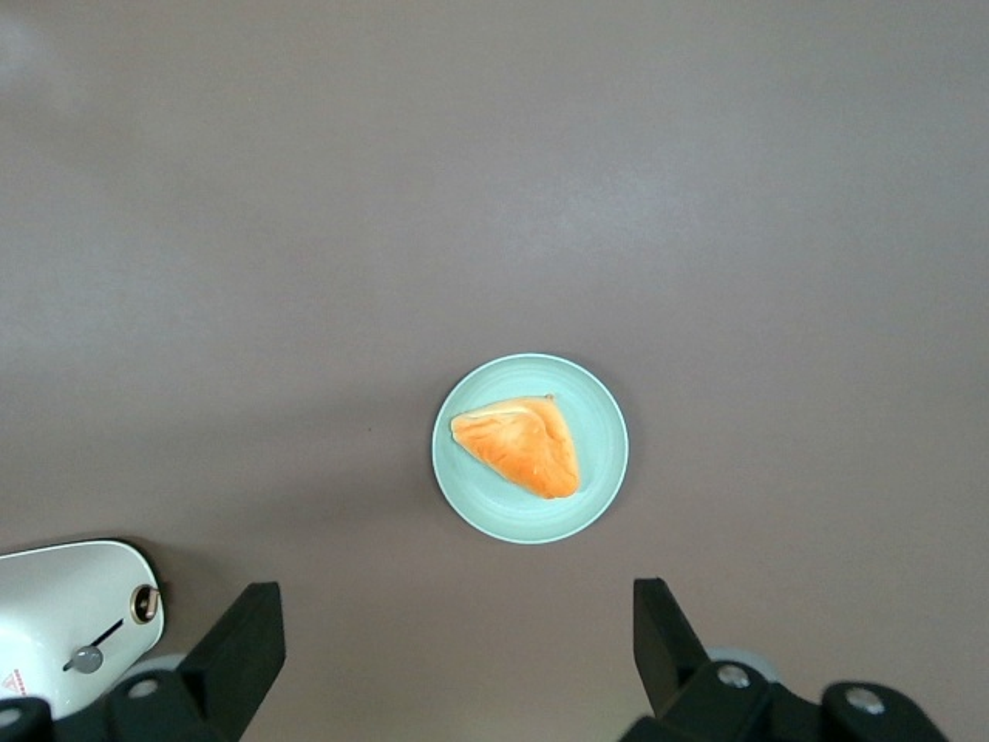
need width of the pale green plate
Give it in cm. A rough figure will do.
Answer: ~20 cm
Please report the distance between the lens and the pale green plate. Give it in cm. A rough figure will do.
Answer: ~63 cm
